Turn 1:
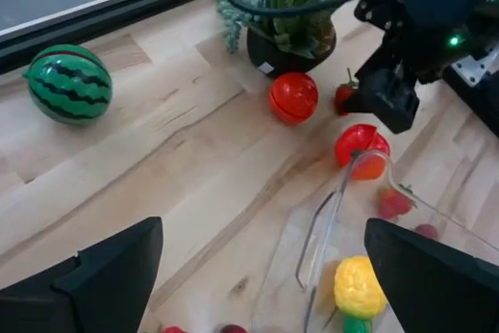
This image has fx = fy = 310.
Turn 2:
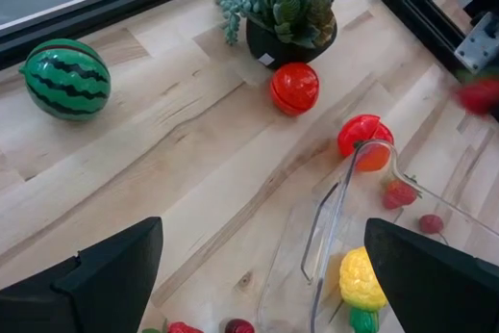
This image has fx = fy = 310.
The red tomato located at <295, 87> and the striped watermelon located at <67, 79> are 21cm apart.
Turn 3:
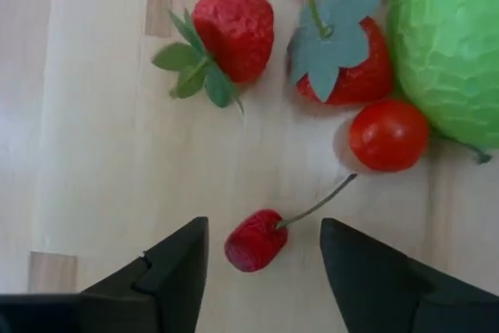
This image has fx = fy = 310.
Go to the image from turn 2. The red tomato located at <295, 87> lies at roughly 32cm from the camera.
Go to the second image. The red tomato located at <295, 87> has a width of 5cm.
